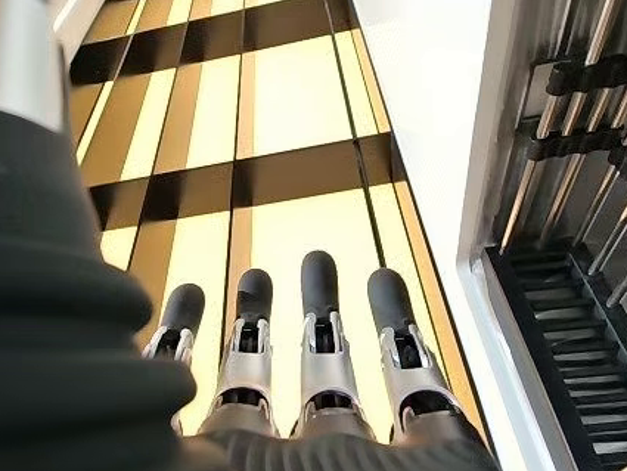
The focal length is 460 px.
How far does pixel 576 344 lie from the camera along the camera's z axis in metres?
0.394

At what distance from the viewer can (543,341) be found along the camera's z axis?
0.398 m

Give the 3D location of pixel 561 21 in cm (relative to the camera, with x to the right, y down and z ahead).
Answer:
(14.3, -12.5, 27.6)

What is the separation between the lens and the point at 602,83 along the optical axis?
0.293 m

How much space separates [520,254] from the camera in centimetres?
43.9

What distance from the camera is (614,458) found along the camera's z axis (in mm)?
347

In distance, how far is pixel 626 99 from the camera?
0.303 meters

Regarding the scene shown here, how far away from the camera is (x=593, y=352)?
15.29 inches

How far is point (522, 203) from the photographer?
1.285ft

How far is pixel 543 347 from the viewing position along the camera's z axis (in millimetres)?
396
